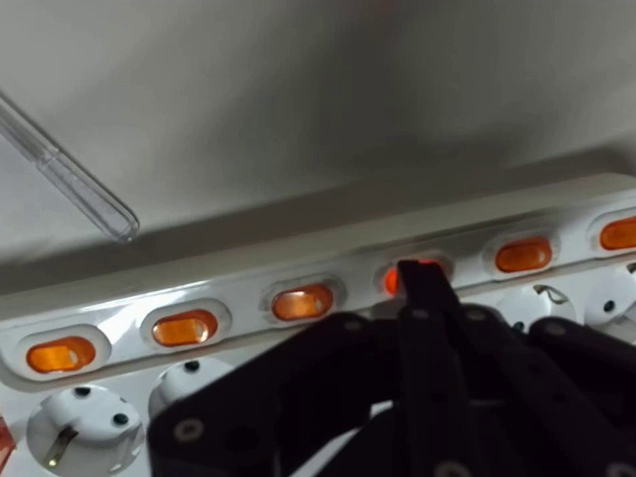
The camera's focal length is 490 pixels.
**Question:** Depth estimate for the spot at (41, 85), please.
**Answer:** That's 176 mm.

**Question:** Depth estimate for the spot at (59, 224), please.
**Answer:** That's 192 mm.

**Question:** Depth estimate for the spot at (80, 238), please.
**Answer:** That's 194 mm.

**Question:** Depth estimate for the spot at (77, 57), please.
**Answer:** That's 175 mm.

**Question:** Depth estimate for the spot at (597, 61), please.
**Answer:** That's 199 mm.

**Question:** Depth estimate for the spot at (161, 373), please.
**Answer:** That's 177 mm.

